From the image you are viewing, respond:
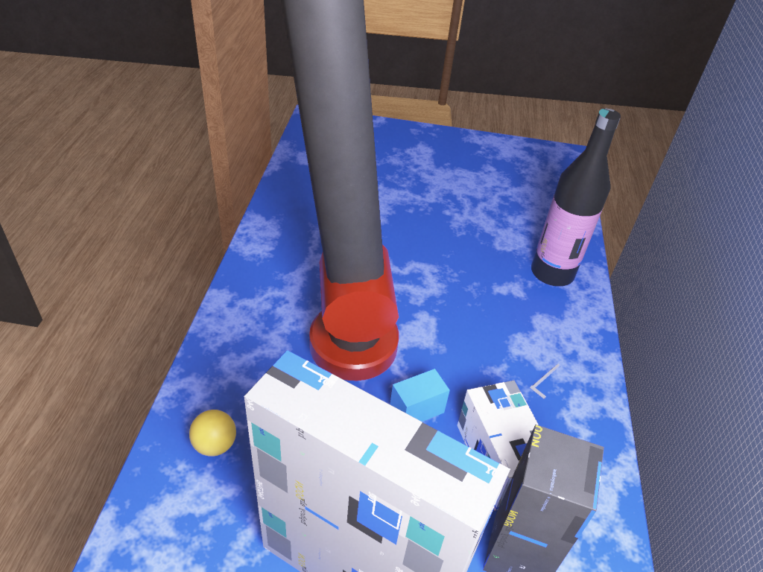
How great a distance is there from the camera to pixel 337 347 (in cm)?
91.1

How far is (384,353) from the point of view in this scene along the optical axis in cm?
91.0

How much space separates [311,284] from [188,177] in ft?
5.71

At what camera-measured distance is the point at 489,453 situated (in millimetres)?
779

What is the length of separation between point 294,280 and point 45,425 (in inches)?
44.35

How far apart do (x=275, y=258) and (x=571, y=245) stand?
0.48 meters

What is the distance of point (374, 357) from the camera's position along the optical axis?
904 millimetres

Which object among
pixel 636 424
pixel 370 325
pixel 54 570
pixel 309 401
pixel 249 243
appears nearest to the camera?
pixel 309 401

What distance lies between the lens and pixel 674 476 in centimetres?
111.7

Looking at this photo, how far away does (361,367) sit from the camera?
89.3 cm

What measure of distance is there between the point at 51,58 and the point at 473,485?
343.6 cm

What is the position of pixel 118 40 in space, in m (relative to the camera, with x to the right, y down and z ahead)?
(-1.275, -1.192, 3.148)

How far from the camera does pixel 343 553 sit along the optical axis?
625mm

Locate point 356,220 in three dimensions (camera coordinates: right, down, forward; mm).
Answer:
(-29, -75, 741)

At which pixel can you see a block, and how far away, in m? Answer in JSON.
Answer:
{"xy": [421, 395], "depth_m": 0.842}

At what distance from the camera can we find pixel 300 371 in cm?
55.4

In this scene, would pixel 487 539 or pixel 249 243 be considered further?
pixel 249 243

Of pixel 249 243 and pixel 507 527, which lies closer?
pixel 507 527

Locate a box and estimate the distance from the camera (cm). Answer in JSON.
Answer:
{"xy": [361, 479], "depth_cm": 51.3}
